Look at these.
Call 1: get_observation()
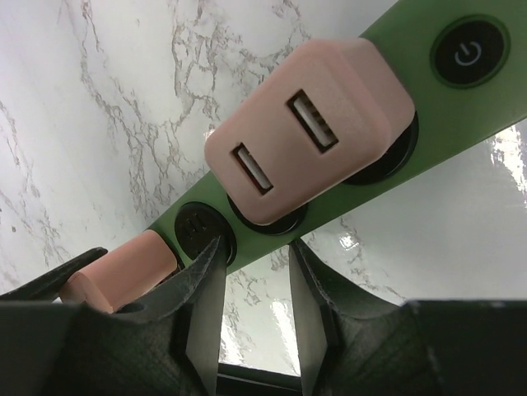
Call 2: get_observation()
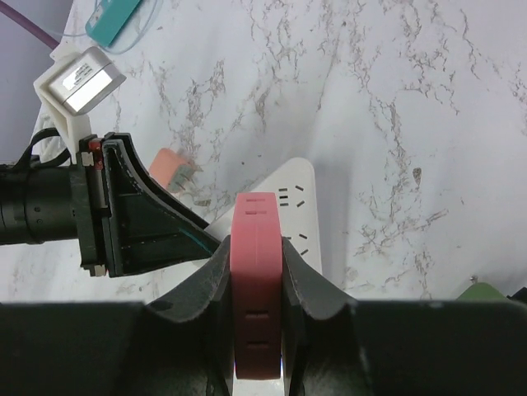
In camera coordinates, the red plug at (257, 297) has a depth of 0.110 m.
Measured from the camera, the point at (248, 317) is 0.112 m away.
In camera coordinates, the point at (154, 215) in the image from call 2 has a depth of 0.244 m.
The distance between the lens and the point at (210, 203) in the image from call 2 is 0.390 m.
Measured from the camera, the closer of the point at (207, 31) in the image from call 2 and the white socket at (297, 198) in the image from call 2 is the white socket at (297, 198) in the image from call 2.
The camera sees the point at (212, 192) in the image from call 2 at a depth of 0.391 m.
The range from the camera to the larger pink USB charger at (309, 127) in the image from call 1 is 0.085 m.
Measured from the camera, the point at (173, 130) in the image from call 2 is 0.441 m away.
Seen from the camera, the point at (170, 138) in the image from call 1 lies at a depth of 0.185 m.
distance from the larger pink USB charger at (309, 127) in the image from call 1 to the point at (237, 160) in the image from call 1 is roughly 0.025 m
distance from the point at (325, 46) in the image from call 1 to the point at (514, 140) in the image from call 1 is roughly 0.081 m
